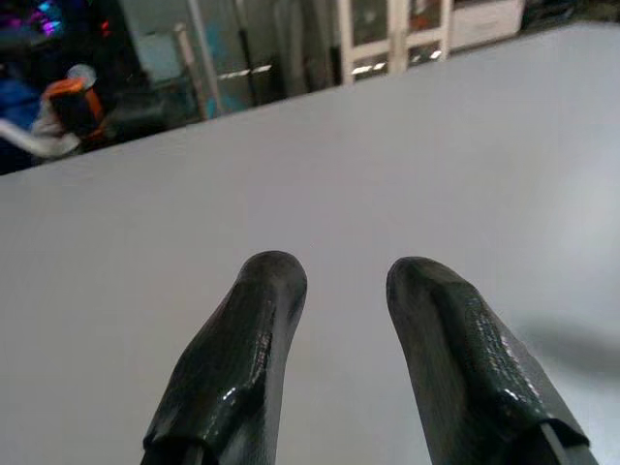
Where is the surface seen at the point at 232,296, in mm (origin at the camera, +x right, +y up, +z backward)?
(-16, -12, -75)

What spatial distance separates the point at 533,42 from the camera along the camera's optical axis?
89.4cm

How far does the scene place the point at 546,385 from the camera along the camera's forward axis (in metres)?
0.060

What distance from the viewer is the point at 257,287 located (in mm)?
77

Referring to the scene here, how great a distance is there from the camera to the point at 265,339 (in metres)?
0.065

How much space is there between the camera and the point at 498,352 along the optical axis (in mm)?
62

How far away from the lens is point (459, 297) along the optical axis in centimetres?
7.2

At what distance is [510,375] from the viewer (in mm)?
59

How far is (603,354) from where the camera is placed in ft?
0.690

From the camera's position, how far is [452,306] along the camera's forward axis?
0.232 ft
